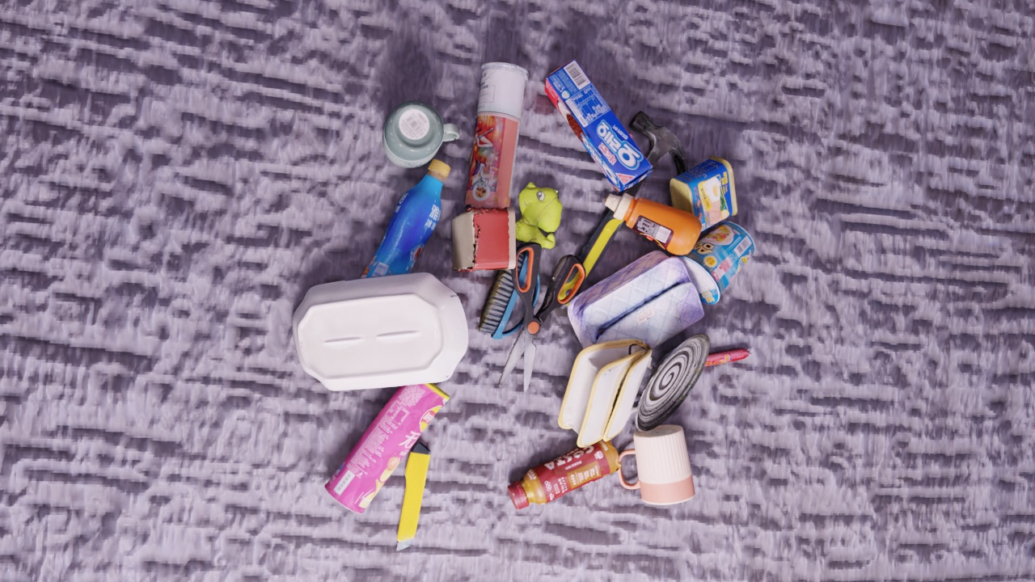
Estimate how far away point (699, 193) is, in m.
1.135
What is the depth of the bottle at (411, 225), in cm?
108.8
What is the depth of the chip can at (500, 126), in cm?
110.8
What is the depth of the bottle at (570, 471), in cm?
114.4
